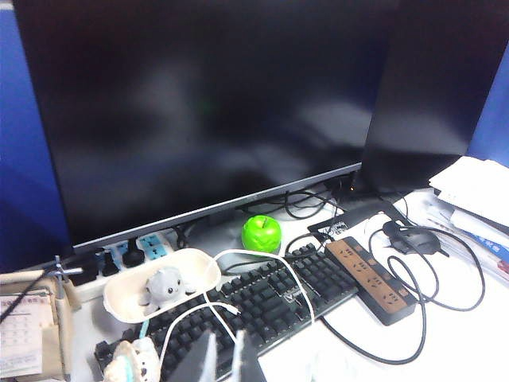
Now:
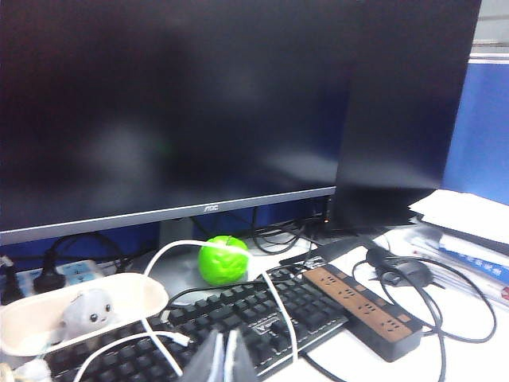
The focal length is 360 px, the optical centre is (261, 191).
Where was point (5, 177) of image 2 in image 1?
[102, 203]
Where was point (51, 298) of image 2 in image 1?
[137, 271]
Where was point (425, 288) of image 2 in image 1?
[431, 256]
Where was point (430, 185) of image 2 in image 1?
[456, 150]
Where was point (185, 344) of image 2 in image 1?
[235, 313]
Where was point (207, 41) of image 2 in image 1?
[248, 71]
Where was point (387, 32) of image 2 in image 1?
[424, 20]
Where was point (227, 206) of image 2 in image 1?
[265, 195]
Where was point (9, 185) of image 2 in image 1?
[106, 207]
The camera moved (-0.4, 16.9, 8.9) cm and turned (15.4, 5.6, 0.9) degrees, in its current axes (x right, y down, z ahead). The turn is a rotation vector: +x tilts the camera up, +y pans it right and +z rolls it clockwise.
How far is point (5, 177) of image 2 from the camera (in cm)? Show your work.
In image 1: (102, 203)
Lens distortion: small
With the camera's turn undone = (102, 203) rotated by (-15.4, -5.6, -0.9) degrees = (50, 310)
Disparity in y = 310 - 177 = 133 px
Pixels from centre = 310 - 191 = 119 px
Depth = (focal length * move down - pixels from centre * move ahead) / disparity = (360 * 16.9 - 119 * 8.9) / 133 = (6084 - 1059.1) / 133 = 5024.9 / 133 = 37.8 cm
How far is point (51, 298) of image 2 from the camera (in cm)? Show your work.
In image 1: (137, 271)
Lens distortion: small
With the camera's turn undone = (137, 271) rotated by (-15.4, -5.6, -0.9) degrees = (82, 391)
Disparity in y = 391 - 298 = 93 px
Pixels from centre = 391 - 191 = 200 px
Depth = (focal length * move down - pixels from centre * move ahead) / disparity = (360 * 16.9 - 200 * 8.9) / 93 = (6084 - 1780) / 93 = 4304 / 93 = 46.3 cm
